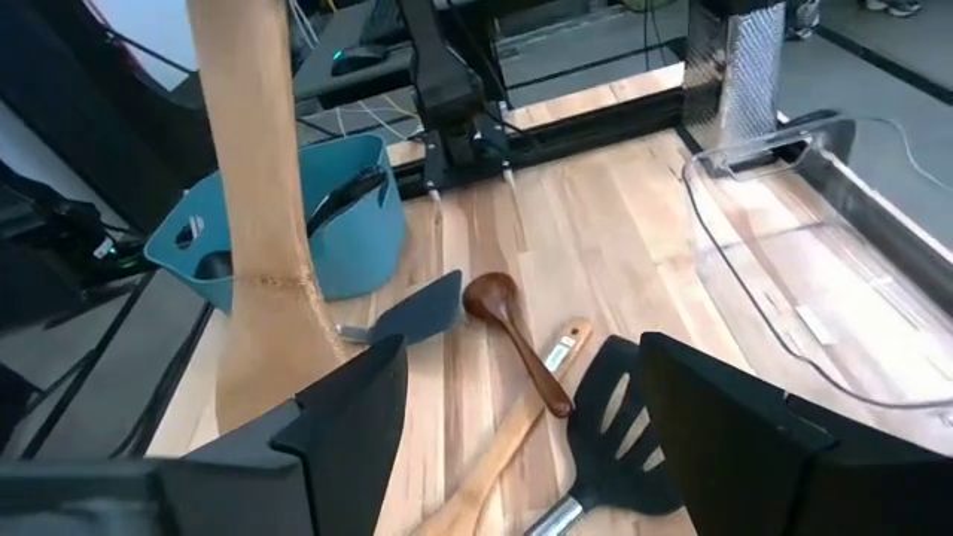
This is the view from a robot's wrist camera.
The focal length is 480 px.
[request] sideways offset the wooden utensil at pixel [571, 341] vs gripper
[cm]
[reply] From here, 6.7 cm to the right.
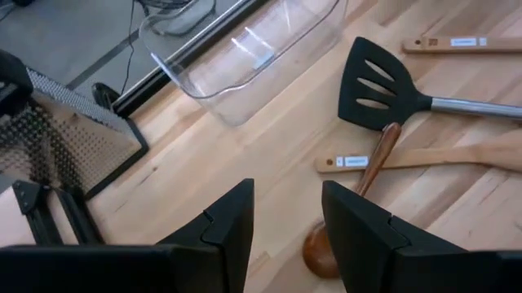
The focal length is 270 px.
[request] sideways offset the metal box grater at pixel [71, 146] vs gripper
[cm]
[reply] From here, 25.2 cm to the left.
